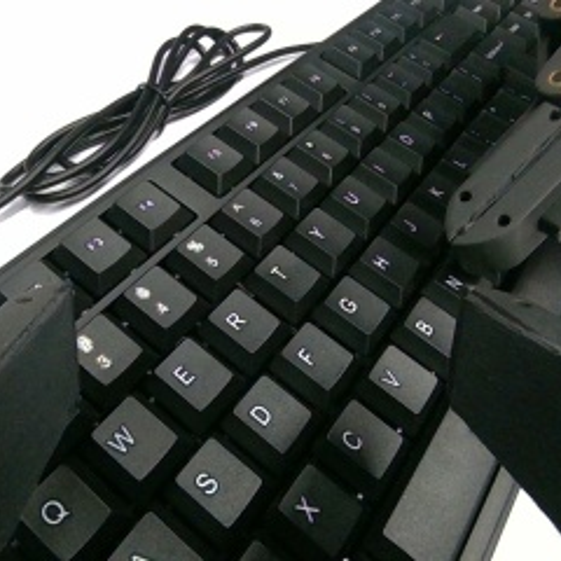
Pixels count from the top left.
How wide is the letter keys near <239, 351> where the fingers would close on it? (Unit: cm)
1.8 cm
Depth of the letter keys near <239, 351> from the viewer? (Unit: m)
0.121 m
